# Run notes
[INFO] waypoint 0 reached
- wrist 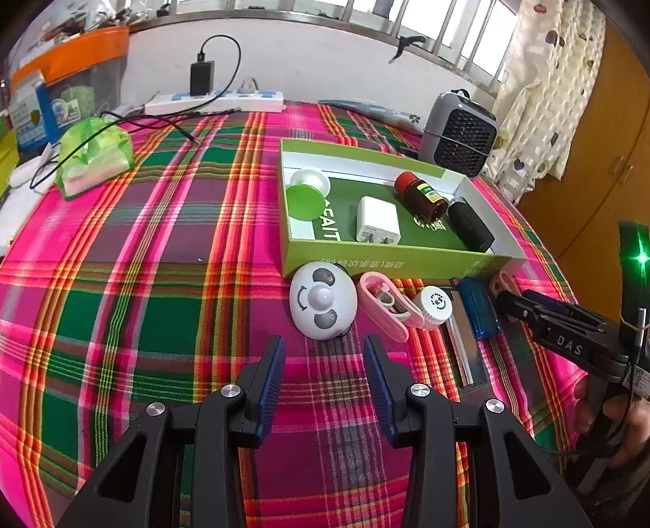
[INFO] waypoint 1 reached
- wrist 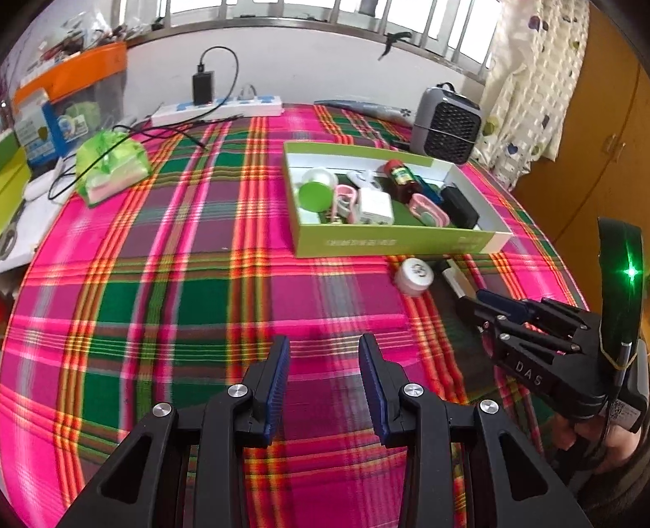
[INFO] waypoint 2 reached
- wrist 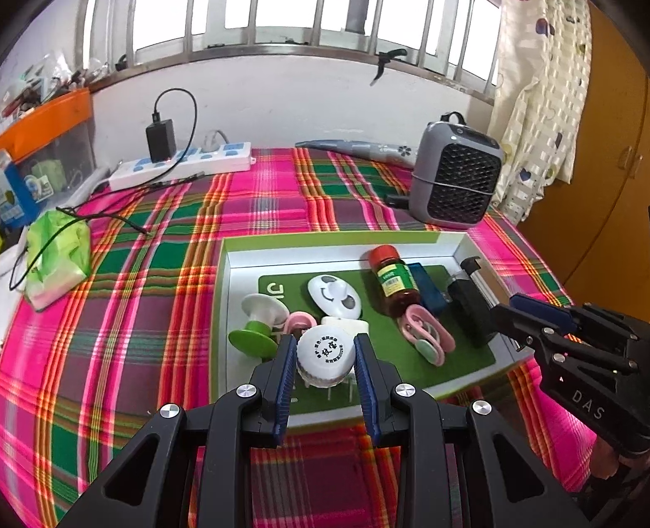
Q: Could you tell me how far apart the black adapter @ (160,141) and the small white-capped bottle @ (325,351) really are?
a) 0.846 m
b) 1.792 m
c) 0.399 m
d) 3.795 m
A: c
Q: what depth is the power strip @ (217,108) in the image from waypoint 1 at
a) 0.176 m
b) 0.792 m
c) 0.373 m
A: c
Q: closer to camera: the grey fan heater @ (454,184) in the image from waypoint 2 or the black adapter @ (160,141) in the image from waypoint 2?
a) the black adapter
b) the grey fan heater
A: b
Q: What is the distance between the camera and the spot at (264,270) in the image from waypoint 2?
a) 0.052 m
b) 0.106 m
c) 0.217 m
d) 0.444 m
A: c
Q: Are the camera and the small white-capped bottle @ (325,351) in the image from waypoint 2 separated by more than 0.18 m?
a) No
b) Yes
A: a
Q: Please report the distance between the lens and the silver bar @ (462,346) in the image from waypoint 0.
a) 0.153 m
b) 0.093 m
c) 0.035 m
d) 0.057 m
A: a
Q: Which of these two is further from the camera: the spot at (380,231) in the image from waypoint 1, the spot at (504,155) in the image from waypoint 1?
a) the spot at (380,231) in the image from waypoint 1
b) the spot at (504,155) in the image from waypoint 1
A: b
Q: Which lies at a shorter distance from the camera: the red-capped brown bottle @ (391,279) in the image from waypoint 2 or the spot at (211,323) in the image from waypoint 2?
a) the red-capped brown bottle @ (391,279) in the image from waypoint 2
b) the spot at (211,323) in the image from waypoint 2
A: b
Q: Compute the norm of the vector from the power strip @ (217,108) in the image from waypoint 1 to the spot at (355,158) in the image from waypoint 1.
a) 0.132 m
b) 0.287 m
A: b
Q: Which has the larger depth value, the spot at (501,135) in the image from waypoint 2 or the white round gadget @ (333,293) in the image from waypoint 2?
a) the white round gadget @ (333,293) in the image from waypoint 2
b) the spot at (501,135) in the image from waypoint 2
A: b
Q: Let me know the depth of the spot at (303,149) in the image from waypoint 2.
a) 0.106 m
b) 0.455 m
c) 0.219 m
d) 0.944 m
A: b
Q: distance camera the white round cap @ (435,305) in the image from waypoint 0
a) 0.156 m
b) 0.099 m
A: a
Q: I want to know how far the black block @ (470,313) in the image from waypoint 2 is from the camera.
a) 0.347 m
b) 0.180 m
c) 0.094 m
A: b
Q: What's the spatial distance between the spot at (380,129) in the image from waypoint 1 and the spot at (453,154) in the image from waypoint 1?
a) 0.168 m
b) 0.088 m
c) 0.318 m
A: a
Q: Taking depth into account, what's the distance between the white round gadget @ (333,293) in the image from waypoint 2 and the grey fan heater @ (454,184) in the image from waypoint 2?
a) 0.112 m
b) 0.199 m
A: b
